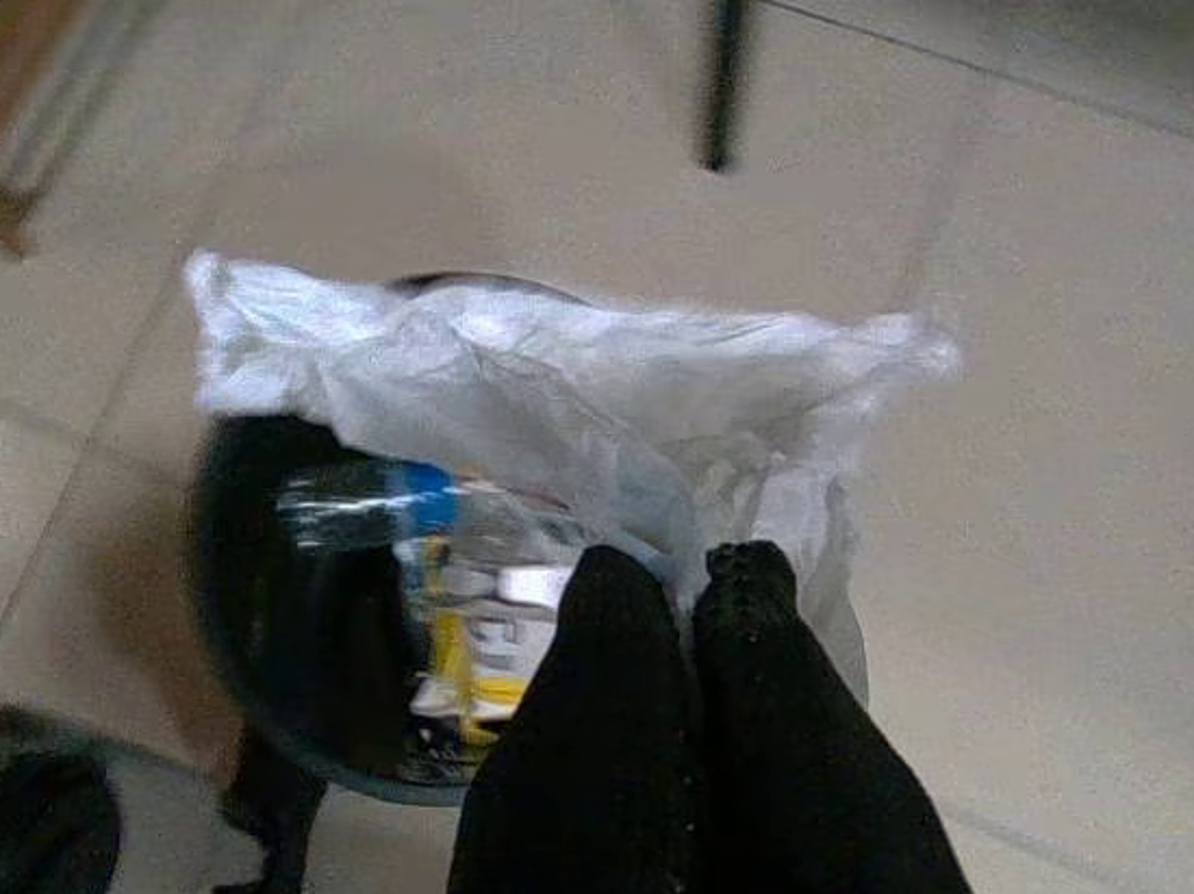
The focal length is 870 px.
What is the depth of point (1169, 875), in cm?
59.6
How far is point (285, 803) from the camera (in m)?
0.617
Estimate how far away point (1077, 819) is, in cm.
60.5
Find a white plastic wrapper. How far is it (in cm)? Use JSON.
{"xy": [689, 432], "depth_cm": 11.8}
